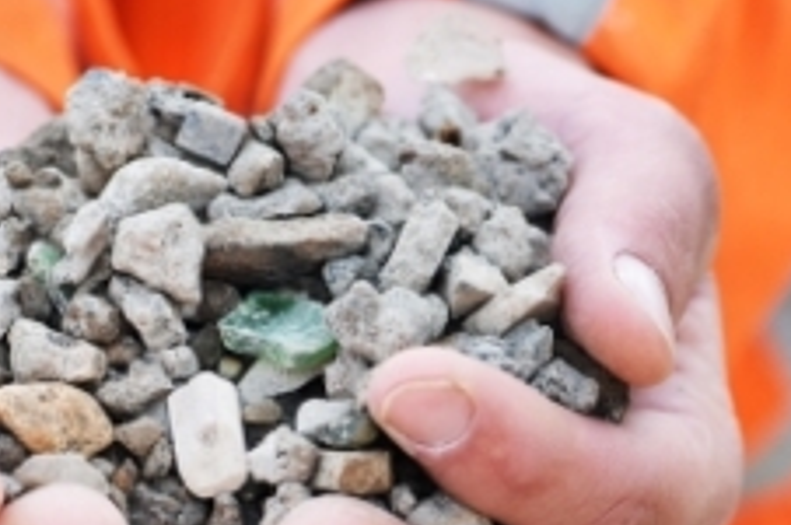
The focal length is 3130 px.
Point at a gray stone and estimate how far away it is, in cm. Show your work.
Pixel: (278, 246)
Endpoints: (208, 257), (369, 232)
Apparent size = sqrt((369 - 208)^2 + (257 - 232)^2) = 163 px
Real size: about 2.7 cm
Distance = focal length * real size / apparent size = 3130 * 2.7 / 163 = 51.8 cm
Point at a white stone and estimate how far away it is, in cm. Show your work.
Pixel: (208, 435)
Endpoints: (204, 372), (215, 495)
Apparent size = sqrt((215 - 204)^2 + (495 - 372)^2) = 123 px
Real size: about 2.0 cm
Distance = focal length * real size / apparent size = 3130 * 2.0 / 123 = 50.9 cm
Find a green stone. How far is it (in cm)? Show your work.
Pixel: (281, 330)
Endpoints: (225, 316), (334, 344)
Apparent size = sqrt((334 - 225)^2 + (344 - 316)^2) = 113 px
Real size: about 1.9 cm
Distance = focal length * real size / apparent size = 3130 * 1.9 / 113 = 52.6 cm
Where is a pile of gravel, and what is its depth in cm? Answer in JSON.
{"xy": [201, 313], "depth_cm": 53.3}
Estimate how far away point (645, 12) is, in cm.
56.9
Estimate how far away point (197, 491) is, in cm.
50.8
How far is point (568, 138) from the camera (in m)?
0.550
